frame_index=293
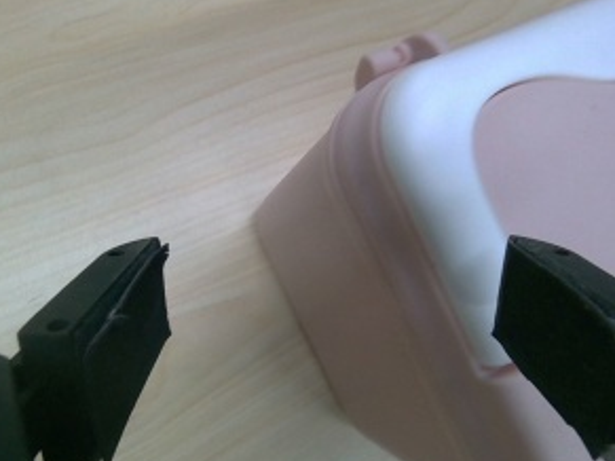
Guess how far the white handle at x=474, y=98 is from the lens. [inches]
It's 4.7 inches away.
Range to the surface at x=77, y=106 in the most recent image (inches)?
Depth: 9.2 inches.
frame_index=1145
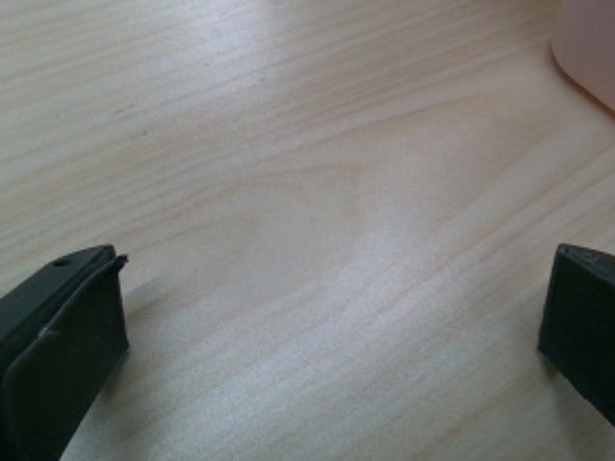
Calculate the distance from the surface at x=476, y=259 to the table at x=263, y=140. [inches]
My estimate is 2.4 inches.
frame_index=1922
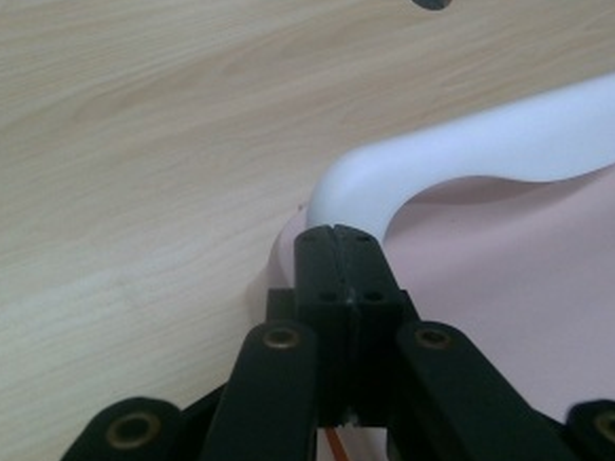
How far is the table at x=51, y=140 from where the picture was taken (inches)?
12.2 inches, roughly.
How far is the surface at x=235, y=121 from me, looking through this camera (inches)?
About 13.5 inches from the camera.
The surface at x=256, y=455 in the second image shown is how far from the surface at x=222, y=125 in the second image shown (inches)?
It's about 3.3 inches.
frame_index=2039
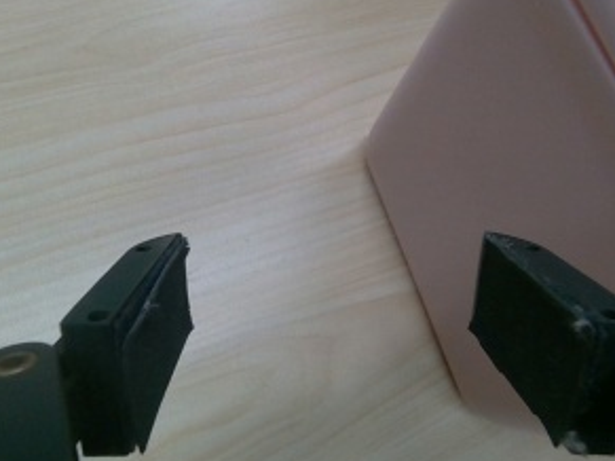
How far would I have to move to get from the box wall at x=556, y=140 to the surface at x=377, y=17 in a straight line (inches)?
6.2 inches
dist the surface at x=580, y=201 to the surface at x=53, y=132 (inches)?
My estimate is 7.9 inches.
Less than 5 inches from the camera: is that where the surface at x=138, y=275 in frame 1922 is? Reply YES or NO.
NO.
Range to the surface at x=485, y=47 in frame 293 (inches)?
I'd estimate 5.0 inches.
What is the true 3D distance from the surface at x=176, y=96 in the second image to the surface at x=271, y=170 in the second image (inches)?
Best guess: 1.5 inches.
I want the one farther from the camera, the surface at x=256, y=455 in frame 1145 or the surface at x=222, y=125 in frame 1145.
Looks like the surface at x=222, y=125 in frame 1145.
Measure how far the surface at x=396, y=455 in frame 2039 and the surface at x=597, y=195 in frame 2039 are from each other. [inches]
approx 5.0 inches
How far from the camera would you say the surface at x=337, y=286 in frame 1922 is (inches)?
3.4 inches, roughly.
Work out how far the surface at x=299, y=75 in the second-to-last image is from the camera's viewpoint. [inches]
Its depth is about 14.3 inches.
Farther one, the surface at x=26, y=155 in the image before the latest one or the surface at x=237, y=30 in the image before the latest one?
The surface at x=237, y=30 in the image before the latest one sits farther back.
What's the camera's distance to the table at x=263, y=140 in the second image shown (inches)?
Estimated at 4.9 inches.
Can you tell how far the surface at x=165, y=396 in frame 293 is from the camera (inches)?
The surface at x=165, y=396 in frame 293 sits about 9.0 inches away.
